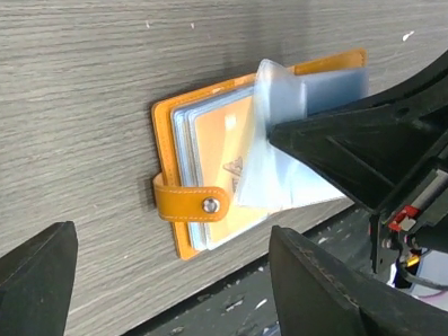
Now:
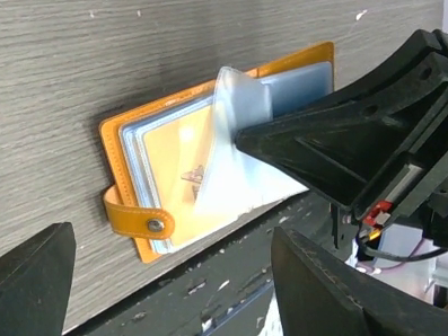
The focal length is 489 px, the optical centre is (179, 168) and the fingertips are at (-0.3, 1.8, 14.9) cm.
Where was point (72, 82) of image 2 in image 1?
[126, 91]
